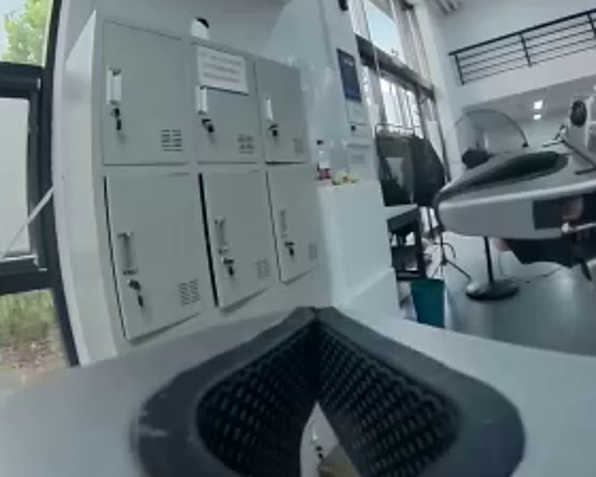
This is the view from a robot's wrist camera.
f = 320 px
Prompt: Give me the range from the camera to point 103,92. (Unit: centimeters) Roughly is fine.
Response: 74 centimeters

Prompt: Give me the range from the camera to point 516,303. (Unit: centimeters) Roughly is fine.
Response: 209 centimeters

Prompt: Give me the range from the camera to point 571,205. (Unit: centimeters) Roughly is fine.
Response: 15 centimeters

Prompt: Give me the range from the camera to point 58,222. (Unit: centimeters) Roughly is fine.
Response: 119 centimeters

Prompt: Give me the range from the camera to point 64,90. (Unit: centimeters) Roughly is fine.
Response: 96 centimeters

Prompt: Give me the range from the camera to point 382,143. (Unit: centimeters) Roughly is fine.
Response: 273 centimeters

